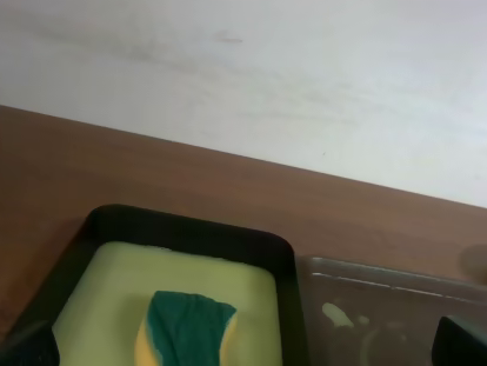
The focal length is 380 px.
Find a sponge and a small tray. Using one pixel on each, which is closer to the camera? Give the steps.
Sponge: pixel (188, 326), depth ≈ 26.8 cm
Small tray: pixel (394, 303), depth ≈ 39.0 cm
Comparison: 26.8 < 39.0
Closer to the camera: sponge
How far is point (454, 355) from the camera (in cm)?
8.5
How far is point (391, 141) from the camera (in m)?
0.619
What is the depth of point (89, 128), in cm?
59.8
